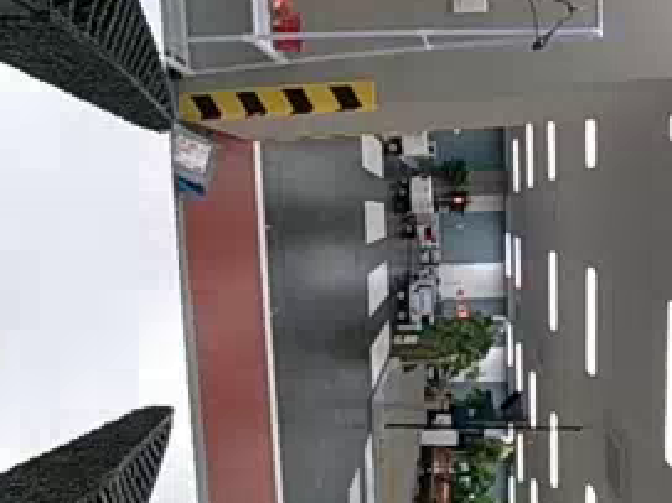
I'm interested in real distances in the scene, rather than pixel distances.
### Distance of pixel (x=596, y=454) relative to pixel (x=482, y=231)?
6.01 m

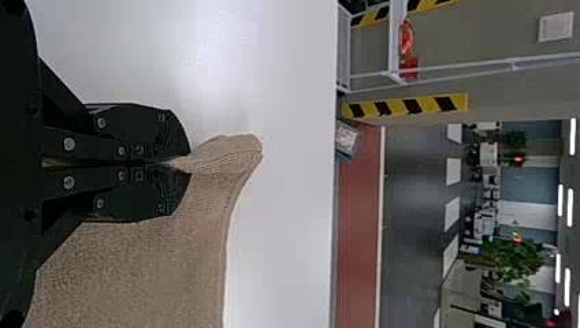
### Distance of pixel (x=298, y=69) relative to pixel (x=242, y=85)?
0.09 m

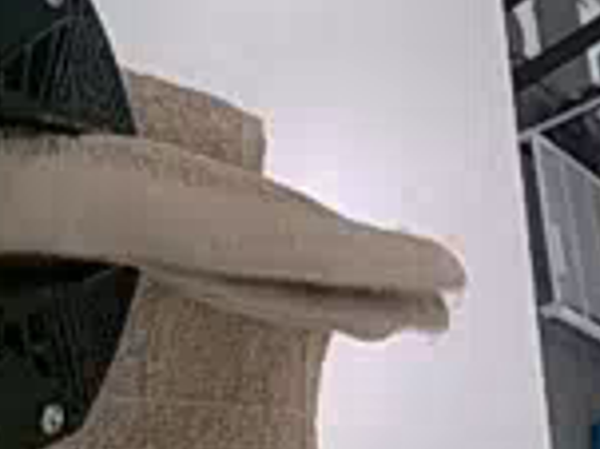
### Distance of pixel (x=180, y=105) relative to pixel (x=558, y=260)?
1.89 m

